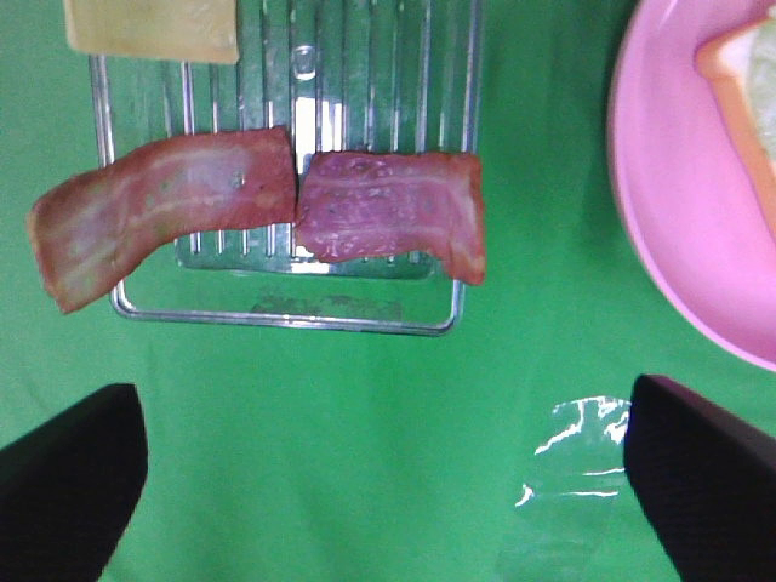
1. A vertical line starts at the photo's centre and slides sideways. To cross the bacon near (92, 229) before reaching a side edge, which way should it slide, left or right?
Left.
2. To drag the bacon toward the centre of the photo, which way should it be pulled, right or left?
Right.
